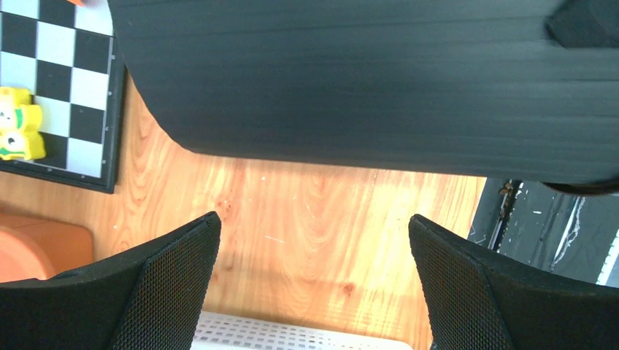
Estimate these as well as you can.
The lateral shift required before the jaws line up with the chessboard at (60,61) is 25.4 centimetres to the left.
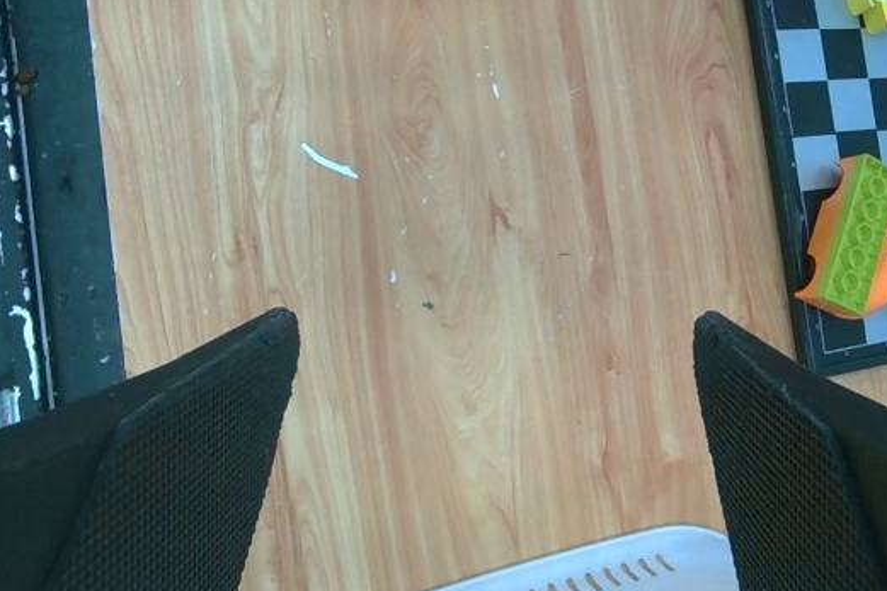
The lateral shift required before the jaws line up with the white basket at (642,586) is 7.4 centimetres to the right.
